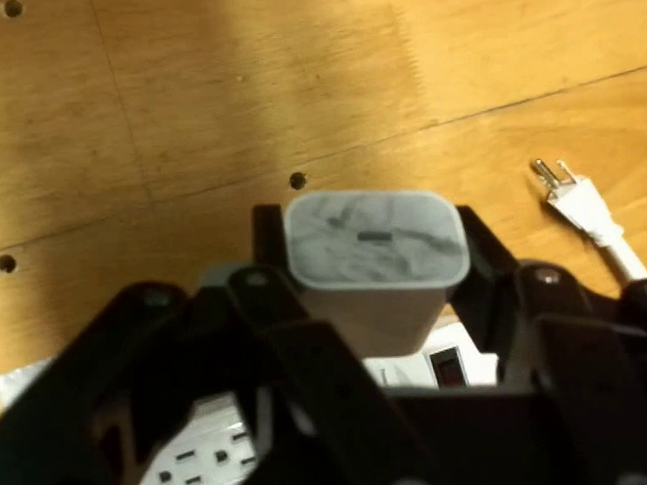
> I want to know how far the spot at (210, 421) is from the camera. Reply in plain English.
The spot at (210, 421) appears at a camera distance of 31.4 cm.
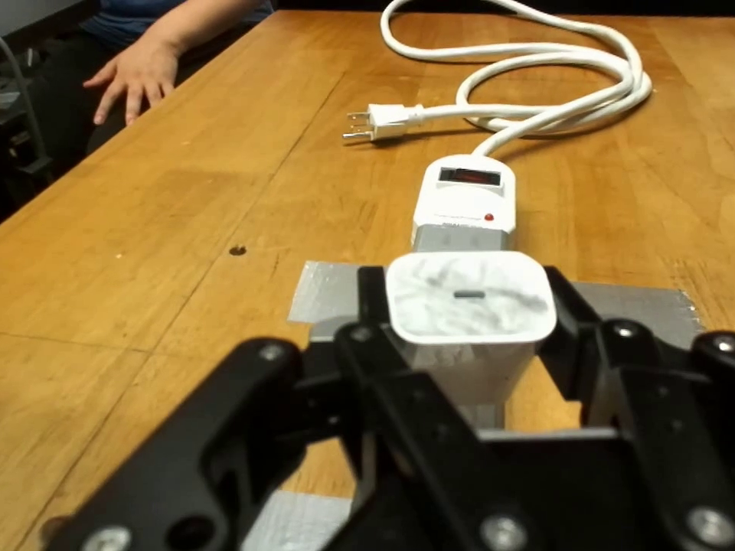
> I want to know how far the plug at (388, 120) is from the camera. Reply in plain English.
The plug at (388, 120) appears at a camera distance of 41.0 cm.
